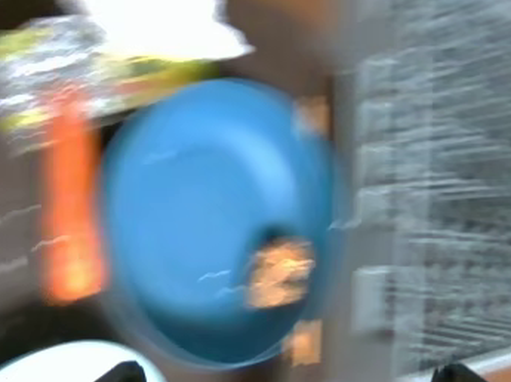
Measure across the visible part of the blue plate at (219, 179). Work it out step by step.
Physical span ≈ 20.0 cm
Edges: (221, 80), (221, 367)
Span in the image = 367 − 80 = 287 px
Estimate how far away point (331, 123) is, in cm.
45.9
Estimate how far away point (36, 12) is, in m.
0.299
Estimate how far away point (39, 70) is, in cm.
28.3
